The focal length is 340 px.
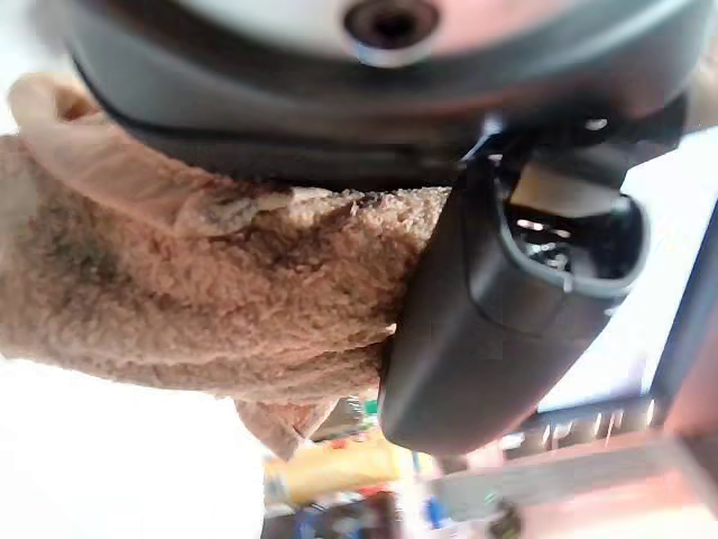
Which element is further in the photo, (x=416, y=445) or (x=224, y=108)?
(x=416, y=445)

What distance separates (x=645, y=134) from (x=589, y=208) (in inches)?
0.58

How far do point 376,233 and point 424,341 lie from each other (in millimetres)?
25

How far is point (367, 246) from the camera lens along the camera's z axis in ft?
0.230

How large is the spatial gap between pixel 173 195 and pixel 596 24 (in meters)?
0.077

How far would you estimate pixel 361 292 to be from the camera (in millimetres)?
73

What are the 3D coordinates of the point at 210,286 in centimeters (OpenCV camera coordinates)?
(-3.6, 0.1, 7.3)

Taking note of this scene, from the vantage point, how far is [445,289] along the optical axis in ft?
0.206

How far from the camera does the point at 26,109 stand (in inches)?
2.99

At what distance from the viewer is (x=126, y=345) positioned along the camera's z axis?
75mm

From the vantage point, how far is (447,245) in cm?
6.3

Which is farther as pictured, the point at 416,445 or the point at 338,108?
the point at 416,445

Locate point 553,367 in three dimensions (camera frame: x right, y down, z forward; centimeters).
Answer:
(3.4, 1.6, 6.7)

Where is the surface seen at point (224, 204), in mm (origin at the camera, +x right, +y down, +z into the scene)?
(-31, -16, 70)

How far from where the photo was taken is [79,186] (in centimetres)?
7.5

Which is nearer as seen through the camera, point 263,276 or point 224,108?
point 224,108

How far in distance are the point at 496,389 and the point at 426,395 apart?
15 mm

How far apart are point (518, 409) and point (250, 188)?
75 mm

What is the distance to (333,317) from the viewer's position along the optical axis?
72 mm

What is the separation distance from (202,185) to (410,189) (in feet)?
0.143

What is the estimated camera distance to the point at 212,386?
8.3 centimetres
